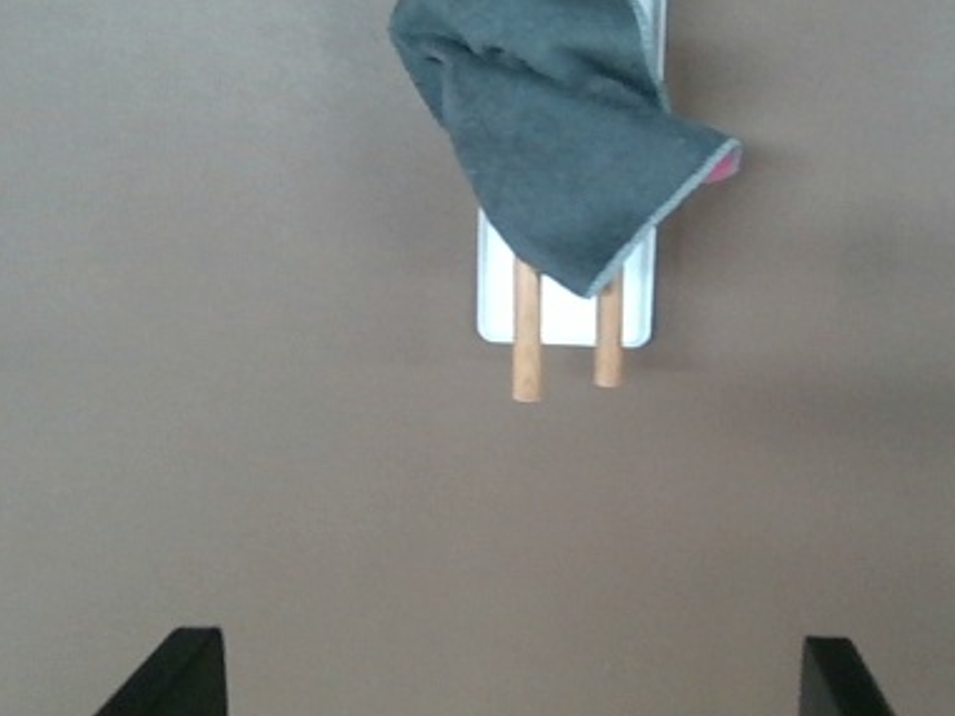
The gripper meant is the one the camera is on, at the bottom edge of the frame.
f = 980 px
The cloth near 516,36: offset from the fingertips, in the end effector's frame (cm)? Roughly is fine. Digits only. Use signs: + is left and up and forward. [+2, +16, +28]
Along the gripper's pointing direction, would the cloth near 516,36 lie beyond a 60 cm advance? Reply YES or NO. NO
